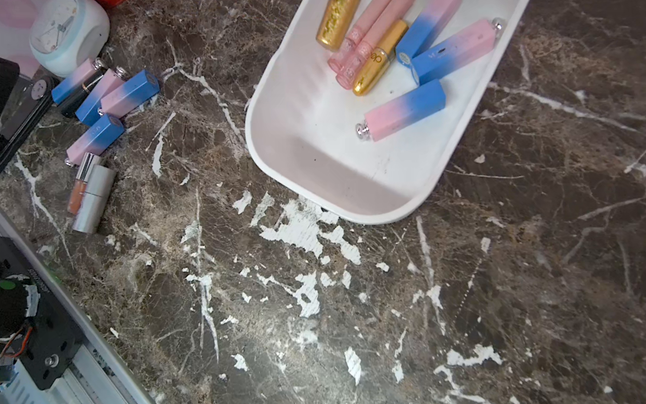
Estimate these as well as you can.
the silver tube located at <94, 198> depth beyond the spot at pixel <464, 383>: 14.5 cm
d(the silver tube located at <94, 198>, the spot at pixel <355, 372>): 34.1 cm
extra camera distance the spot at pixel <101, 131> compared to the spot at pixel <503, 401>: 17.6 cm
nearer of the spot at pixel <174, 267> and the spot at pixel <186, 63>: the spot at pixel <174, 267>
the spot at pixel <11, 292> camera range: 36.4 cm
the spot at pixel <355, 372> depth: 25.7 cm
